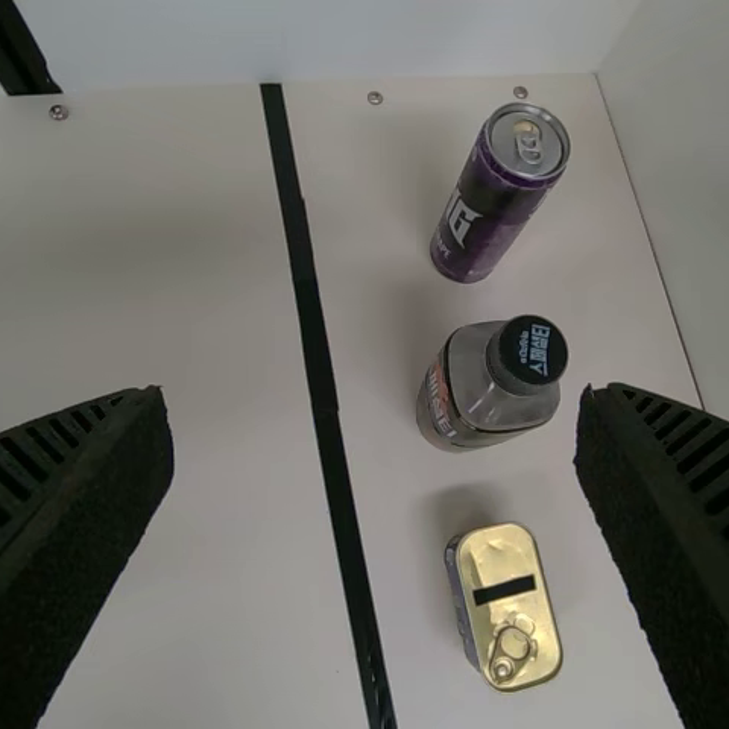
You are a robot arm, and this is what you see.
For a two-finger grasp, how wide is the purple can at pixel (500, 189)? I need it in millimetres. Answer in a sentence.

The estimated width of the purple can at pixel (500, 189) is 53 millimetres.

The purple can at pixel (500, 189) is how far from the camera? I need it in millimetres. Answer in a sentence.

The camera is separated from the purple can at pixel (500, 189) by 364 millimetres.

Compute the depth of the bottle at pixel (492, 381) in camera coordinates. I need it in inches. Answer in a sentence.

The camera sees the bottle at pixel (492, 381) at a depth of 12.7 inches.

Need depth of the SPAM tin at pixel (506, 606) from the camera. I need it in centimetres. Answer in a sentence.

Seen from the camera, the SPAM tin at pixel (506, 606) lies at a depth of 38.3 centimetres.

